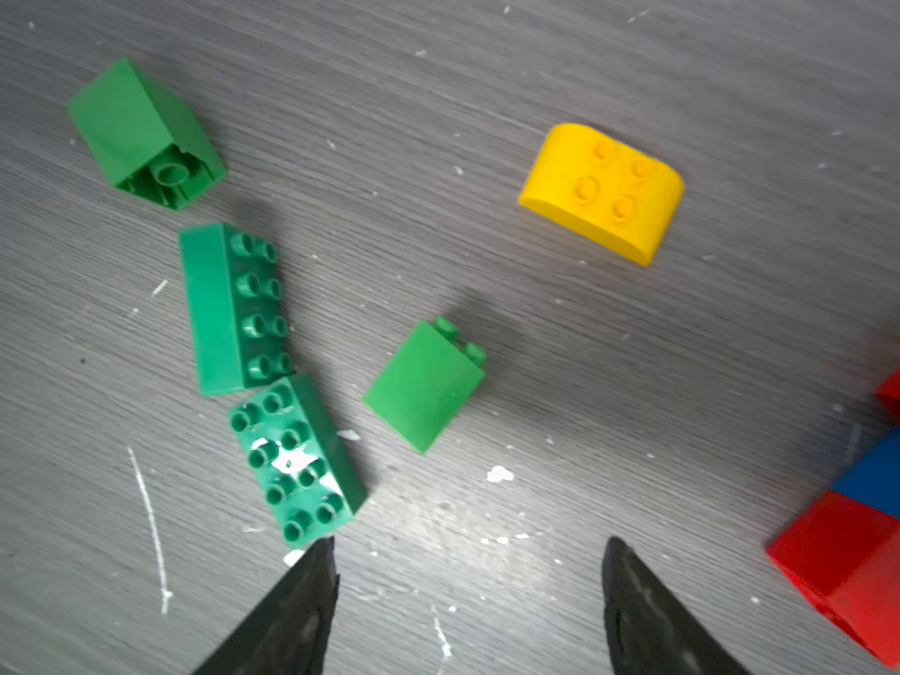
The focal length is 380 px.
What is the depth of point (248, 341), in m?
0.153
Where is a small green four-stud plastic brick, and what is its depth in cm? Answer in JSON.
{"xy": [147, 142], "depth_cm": 14.9}
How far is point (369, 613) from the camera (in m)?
0.176
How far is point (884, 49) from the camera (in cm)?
15.8
